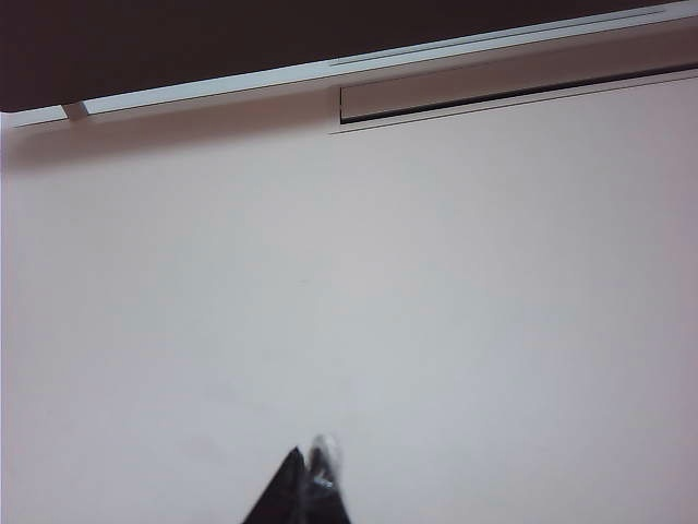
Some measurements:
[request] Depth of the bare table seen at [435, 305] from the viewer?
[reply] 10.9 inches.
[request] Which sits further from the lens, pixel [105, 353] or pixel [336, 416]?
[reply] Pixel [105, 353].
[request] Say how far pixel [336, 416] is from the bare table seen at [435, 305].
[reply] 3.3 inches.
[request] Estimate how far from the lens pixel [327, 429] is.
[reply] 9.0 inches.
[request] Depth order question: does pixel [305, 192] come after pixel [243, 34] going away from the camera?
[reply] No.
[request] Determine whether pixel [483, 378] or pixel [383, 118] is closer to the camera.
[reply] Pixel [483, 378].
